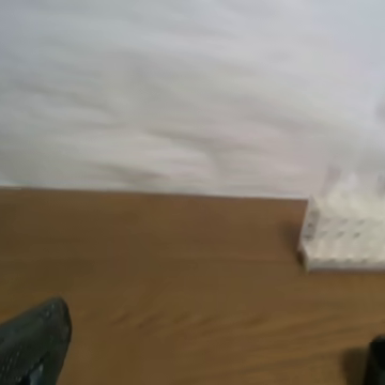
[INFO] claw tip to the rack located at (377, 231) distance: 38.9 centimeters
